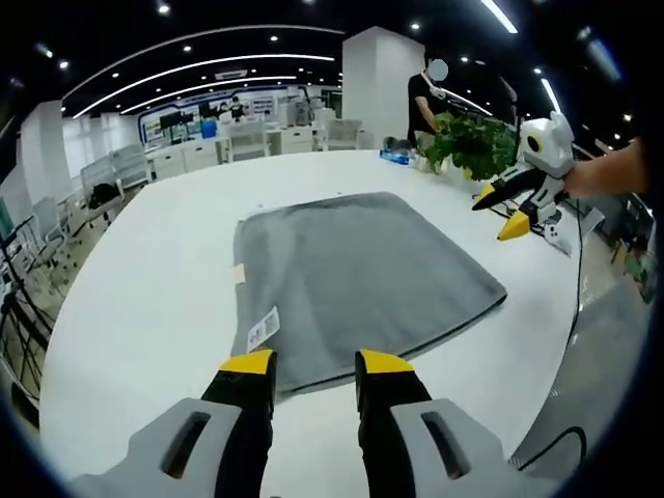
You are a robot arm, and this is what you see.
### How far back from the lens is the surface at 349,194?
A: 38 centimetres
B: 27 centimetres
C: 19 centimetres
D: 55 centimetres
D

### Tell me which of the surface at 433,385 and the surface at 256,231 is more distant from the lens.
A: the surface at 433,385
B: the surface at 256,231
B

### distance from camera to the surface at 253,140?
A: 146 centimetres
B: 227 centimetres
B

### From where this photo was taken, how far away is the surface at 198,118?
A: 392 centimetres
B: 208 centimetres
A

### In this image, which is closer: the surface at 442,247 or the surface at 455,371?
A: the surface at 442,247
B: the surface at 455,371
B

### What's the spatial distance between the surface at 198,118 and the surface at 256,231?
A: 558 centimetres
B: 363 centimetres
A

